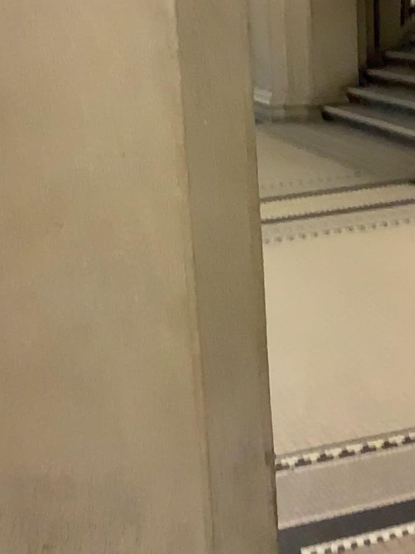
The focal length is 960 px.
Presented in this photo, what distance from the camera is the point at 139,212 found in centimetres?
169

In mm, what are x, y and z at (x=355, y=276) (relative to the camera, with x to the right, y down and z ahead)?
(767, -7, 4970)

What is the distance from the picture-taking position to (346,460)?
3.22 m

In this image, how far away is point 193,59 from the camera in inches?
71.1

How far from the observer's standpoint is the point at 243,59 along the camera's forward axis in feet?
5.98

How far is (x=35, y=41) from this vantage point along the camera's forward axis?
5.13 feet

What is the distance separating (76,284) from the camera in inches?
67.1

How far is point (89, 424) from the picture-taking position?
1790 millimetres

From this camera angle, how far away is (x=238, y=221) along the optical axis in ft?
6.21

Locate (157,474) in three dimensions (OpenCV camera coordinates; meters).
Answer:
(-0.09, 0.37, 1.86)

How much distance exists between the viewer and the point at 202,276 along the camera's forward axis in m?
1.88
